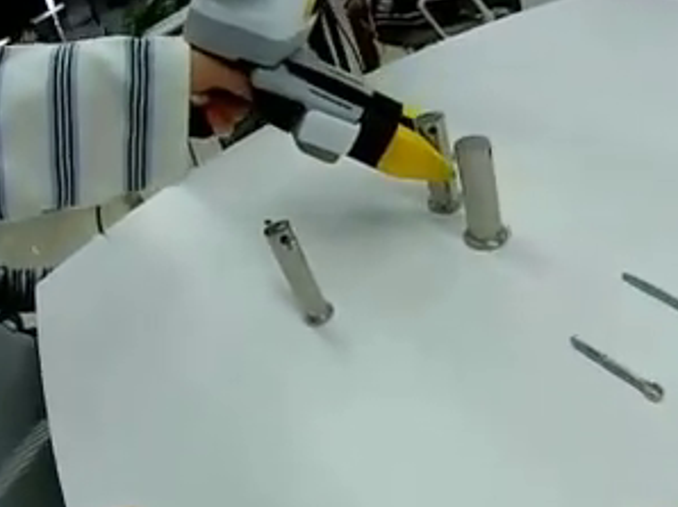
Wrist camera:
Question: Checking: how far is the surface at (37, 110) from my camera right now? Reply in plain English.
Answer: It's about 8.8 inches away.

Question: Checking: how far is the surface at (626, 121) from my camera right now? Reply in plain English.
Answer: It's about 13.8 inches away.

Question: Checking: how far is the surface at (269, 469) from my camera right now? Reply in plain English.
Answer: It's about 8.0 inches away.

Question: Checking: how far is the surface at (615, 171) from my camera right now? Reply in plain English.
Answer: It's about 11.7 inches away.

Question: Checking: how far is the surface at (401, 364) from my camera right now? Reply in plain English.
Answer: It's about 9.0 inches away.

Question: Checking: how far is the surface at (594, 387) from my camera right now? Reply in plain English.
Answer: It's about 7.1 inches away.

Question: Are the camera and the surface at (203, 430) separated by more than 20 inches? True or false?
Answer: False

